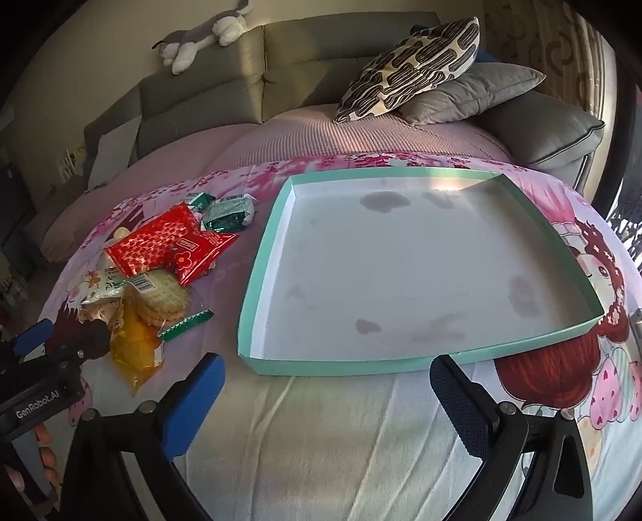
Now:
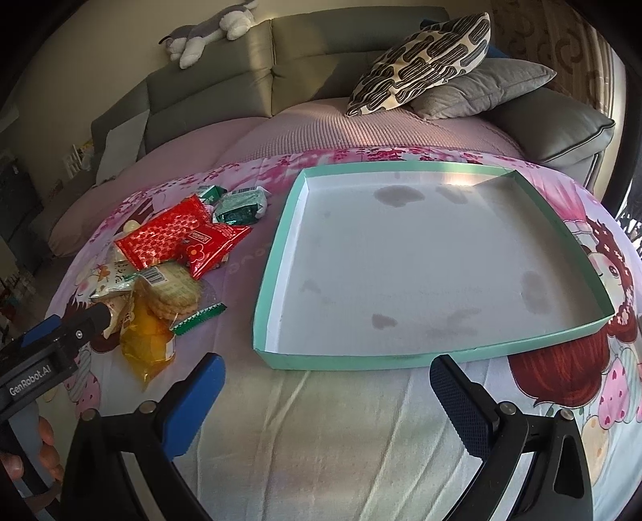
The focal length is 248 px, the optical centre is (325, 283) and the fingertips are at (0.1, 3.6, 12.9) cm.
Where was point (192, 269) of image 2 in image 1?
[180, 277]
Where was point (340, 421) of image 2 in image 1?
[325, 425]
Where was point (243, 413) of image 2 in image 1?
[231, 418]
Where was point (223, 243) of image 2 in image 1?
[210, 250]
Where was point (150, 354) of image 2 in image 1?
[139, 360]
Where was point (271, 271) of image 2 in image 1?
[256, 278]
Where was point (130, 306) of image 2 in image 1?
[120, 312]
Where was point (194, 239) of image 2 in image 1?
[182, 247]
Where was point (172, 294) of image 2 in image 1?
[160, 301]
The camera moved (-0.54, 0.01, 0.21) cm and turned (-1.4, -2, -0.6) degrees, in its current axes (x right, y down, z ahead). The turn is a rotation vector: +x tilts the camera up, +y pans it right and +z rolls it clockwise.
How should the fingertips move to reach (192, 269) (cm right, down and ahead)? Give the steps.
Match in image 1: (180, 277)
Lens distortion: too large to triangulate
Depth ≈ 19.1 cm
Right of the camera ≈ -11.4 cm
Down from the camera ≈ -1.2 cm
From the fingertips = (right, down, depth) - fingertips = (-11.4, -1.2, 19.1) - (0.1, 3.6, 12.9) = (-11.5, -4.8, 6.2) cm
If I closed now, would that point be between the fingertips? no
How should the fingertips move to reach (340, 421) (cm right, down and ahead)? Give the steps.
Match in image 1: (325, 425)
Lens distortion: too large to triangulate
Depth ≈ 13.3 cm
Right of the camera ≈ 0.9 cm
Down from the camera ≈ 8.4 cm
From the fingertips = (right, down, depth) - fingertips = (0.9, 8.4, 13.3) - (0.1, 3.6, 12.9) = (0.8, 4.8, 0.4) cm
If I closed now, would that point be between the fingertips? no
